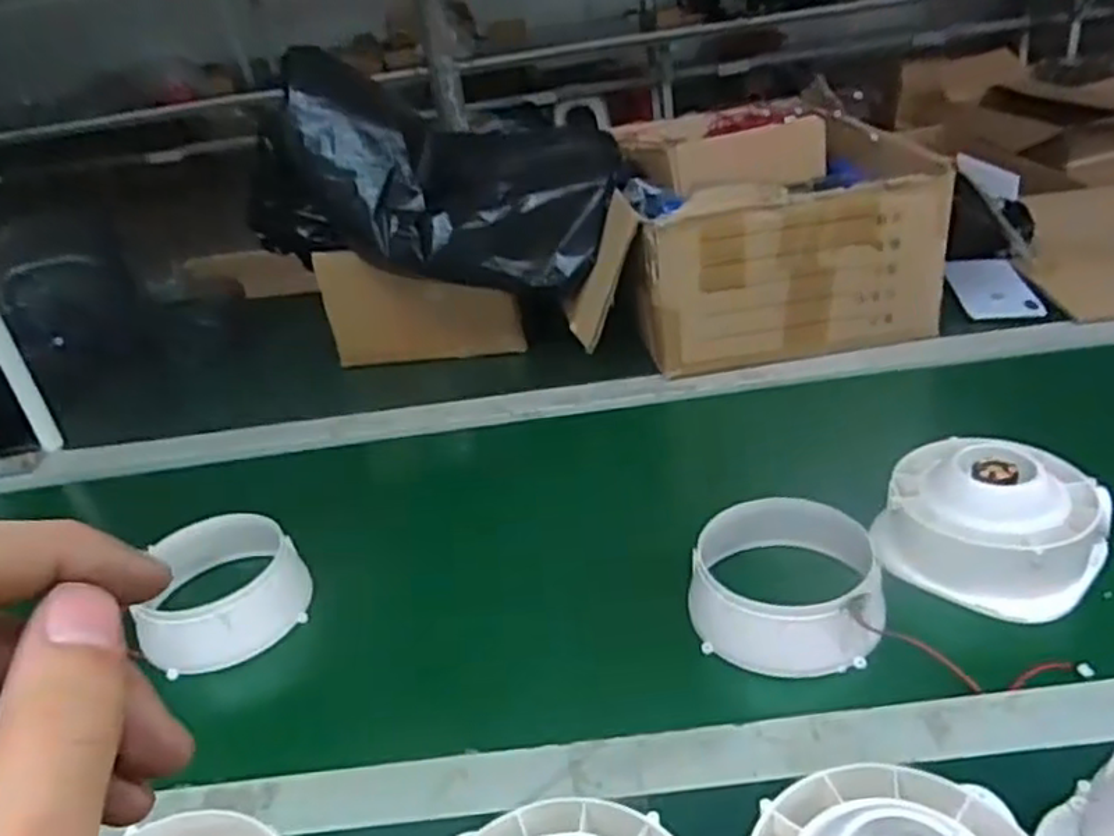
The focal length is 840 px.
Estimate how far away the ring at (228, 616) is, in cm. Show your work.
Opposite edges: (129, 608), (309, 607)
Real size ≈ 13.7 cm
Size in the image = √((309 - 129)² + (608 - 607)²) = 180 px
Depth = focal length × real size / size in the image = 840 × 13.7 / 180 = 63.9 cm
